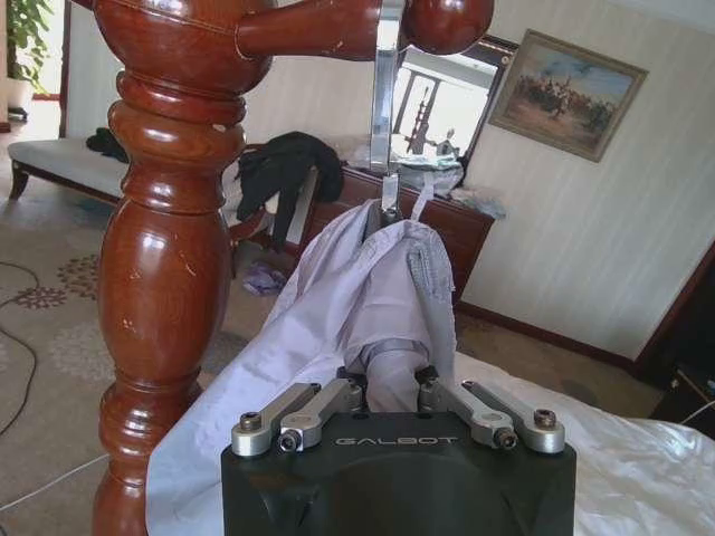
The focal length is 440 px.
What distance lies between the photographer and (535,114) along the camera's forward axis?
9.816ft

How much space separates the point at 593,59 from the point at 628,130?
1.731 feet

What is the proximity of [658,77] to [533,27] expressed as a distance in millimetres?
874

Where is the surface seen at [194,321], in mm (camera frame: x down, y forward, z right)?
(30, 282, -106)

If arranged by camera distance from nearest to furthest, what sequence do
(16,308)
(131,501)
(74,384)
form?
(131,501) → (74,384) → (16,308)

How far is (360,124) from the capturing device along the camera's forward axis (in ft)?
10.450

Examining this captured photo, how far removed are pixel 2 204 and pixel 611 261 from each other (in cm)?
422.1

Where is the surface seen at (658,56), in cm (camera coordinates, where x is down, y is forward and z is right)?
(-139.2, 279.0, 191.1)

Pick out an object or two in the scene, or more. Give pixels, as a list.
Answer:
- clothes hanger (388,112)

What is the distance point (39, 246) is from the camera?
2.522 m

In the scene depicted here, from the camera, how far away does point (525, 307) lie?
3484 mm

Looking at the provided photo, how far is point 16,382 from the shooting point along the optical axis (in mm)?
1638

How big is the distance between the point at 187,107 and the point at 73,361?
2.004 metres

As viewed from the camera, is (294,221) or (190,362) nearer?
(190,362)

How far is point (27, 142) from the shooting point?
2.890 metres

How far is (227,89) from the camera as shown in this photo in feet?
0.751

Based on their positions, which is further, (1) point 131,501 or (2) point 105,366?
(2) point 105,366

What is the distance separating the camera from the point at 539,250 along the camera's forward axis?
3.321 metres
